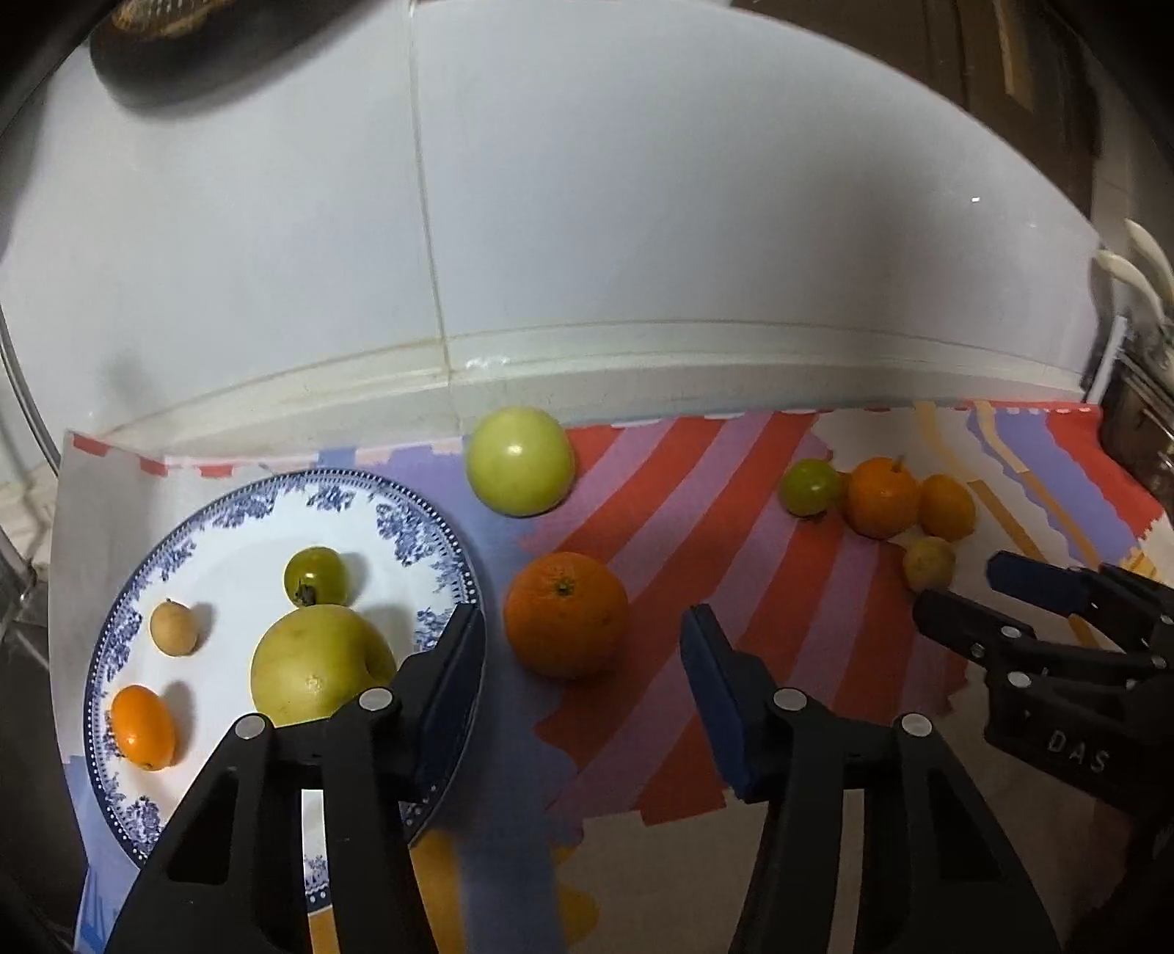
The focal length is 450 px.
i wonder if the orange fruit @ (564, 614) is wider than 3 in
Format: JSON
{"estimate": false}
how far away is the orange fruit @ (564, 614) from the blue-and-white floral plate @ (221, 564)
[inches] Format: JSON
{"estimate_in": 7}
